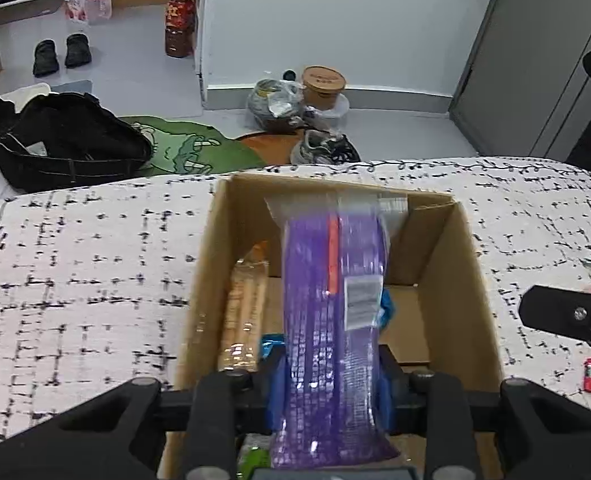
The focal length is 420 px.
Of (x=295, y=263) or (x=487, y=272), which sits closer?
(x=295, y=263)

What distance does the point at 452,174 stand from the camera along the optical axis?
0.426 m

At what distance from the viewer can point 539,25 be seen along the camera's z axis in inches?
39.51

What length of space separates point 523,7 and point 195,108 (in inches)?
43.96

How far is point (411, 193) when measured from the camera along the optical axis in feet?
0.860

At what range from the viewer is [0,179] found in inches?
30.57

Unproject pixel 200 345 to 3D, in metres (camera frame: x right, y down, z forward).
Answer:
(-0.048, 0.053, 0.204)

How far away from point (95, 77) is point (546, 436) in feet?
5.545

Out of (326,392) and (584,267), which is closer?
(326,392)

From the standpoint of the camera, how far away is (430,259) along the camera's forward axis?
0.965ft

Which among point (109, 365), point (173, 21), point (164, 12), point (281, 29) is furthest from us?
point (164, 12)

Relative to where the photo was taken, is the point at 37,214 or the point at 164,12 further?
the point at 164,12

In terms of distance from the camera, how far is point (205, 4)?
1.090 meters

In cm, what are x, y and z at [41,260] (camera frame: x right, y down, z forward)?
(-21.5, 1.5, 30.8)

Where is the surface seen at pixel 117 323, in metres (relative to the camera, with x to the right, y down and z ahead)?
(-0.130, 0.059, 0.281)

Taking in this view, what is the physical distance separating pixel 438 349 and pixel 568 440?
0.213m

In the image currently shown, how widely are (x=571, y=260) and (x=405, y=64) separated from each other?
1183mm

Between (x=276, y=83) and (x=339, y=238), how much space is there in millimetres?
1122

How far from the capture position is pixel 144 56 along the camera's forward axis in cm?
152.0

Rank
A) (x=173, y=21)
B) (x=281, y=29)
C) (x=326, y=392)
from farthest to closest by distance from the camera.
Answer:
(x=173, y=21) > (x=281, y=29) > (x=326, y=392)

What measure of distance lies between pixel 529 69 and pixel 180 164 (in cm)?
107.9

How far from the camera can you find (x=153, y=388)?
9.1 cm

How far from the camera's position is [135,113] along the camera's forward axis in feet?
4.126
